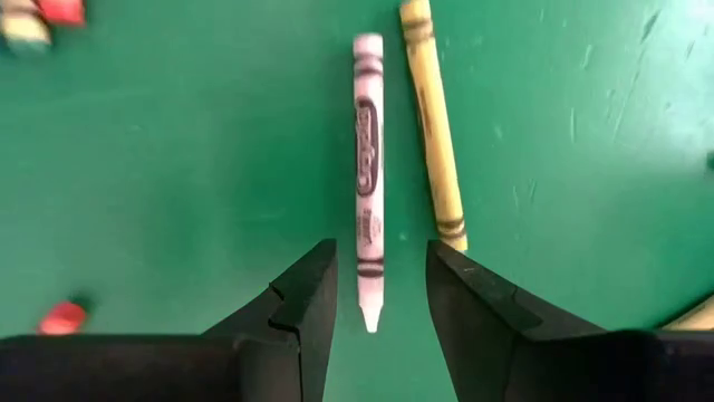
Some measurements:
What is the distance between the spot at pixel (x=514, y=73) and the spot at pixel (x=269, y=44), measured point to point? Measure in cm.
Looks like 7.8 cm.
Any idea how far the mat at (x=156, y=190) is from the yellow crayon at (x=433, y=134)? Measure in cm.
roughly 8.5 cm
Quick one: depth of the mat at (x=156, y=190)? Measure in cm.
I'd say 10.8 cm.
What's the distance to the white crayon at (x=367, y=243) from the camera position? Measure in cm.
11.2 cm, roughly.
